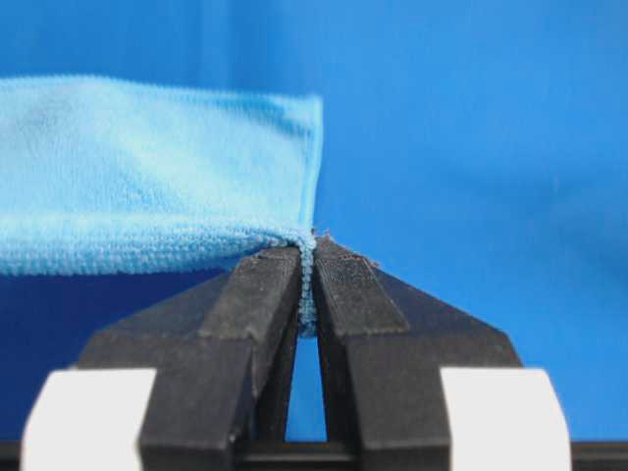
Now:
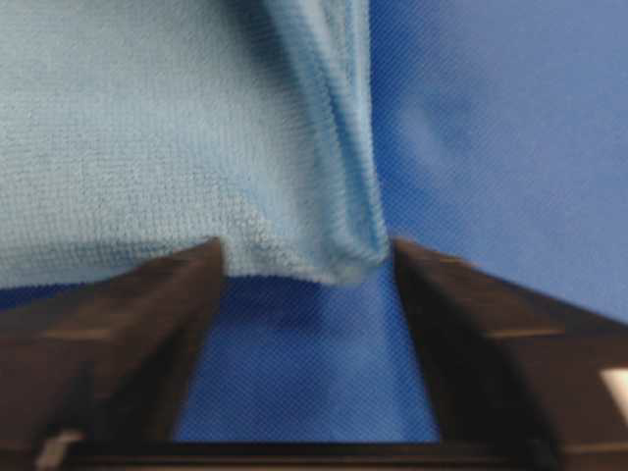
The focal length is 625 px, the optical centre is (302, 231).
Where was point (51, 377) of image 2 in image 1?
on the gripper
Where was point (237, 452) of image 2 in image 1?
on the gripper
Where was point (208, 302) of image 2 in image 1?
on the gripper
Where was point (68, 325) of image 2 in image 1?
on the gripper
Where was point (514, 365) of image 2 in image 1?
on the gripper
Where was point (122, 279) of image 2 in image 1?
on the gripper
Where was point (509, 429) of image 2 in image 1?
on the gripper
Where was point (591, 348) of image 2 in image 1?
on the gripper
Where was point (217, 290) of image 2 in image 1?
on the gripper
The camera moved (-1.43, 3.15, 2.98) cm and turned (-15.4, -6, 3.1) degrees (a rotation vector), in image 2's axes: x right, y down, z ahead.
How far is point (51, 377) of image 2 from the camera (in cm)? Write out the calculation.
Same point in image 1: it moves with the camera, so can't triangulate
Depth by eye: about 8.9 cm
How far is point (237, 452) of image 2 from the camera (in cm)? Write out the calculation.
Same point in image 1: it moves with the camera, so can't triangulate
Depth by eye: about 8.5 cm
